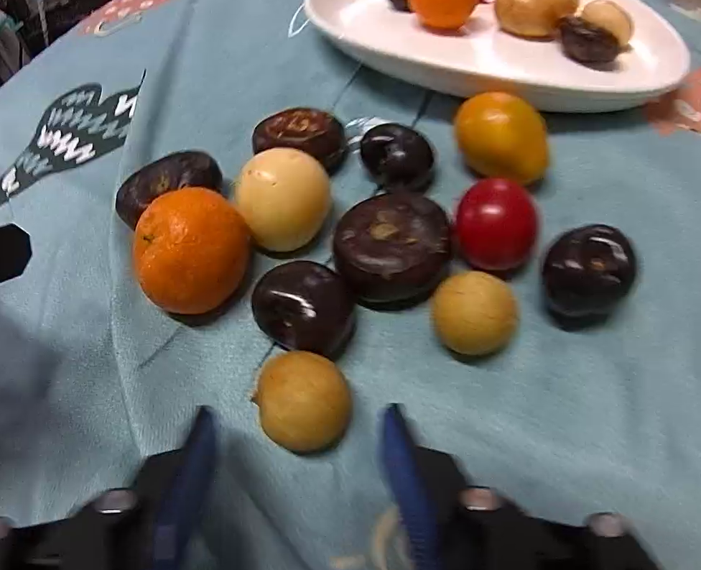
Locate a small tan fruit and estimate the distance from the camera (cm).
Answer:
[303,401], 11.1 cm

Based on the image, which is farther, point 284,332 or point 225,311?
point 225,311

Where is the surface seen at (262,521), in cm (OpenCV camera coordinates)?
(-2.3, 6.5, 10.8)

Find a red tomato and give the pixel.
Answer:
(495, 223)

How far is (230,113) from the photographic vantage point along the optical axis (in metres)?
0.231

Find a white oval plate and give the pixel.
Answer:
(658, 65)

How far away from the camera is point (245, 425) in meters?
0.127

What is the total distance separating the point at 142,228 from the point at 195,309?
34 mm

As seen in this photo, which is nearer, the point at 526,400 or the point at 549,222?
the point at 526,400

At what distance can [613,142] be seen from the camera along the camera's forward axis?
0.575ft

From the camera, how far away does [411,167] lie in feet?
0.547

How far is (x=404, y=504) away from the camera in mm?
87

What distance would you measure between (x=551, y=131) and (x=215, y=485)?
20.0 centimetres

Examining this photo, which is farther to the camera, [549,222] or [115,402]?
[549,222]

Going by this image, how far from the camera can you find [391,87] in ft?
0.733

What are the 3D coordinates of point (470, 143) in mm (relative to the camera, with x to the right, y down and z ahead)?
(48, -56, 165)

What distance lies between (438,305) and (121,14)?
21.00 inches

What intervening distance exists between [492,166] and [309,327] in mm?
98

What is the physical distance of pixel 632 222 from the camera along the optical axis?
15.4cm

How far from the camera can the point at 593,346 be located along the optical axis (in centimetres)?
13.0
